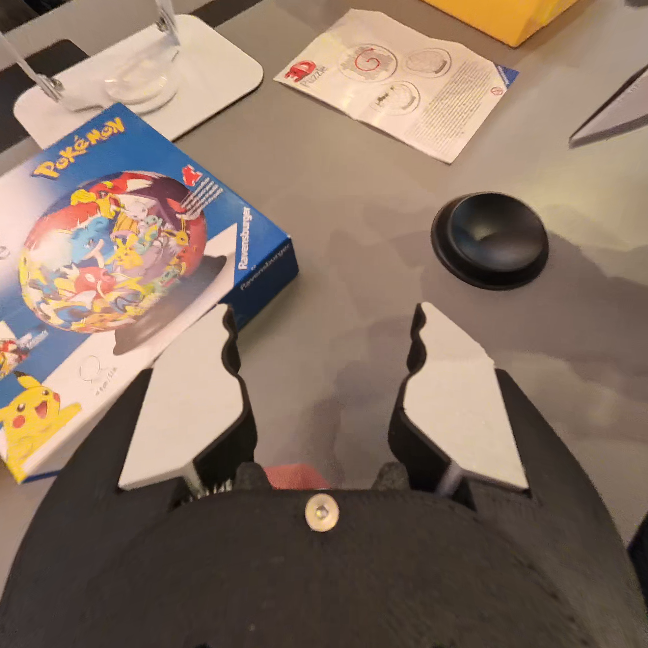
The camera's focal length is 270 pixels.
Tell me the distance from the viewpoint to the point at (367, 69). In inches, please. 11.4 in
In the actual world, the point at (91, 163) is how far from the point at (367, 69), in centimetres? 28.1 cm
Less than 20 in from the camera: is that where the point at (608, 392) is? yes
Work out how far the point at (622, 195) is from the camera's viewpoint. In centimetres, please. 23.3 cm
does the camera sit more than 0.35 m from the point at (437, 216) no
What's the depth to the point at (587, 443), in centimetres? 17.6 cm
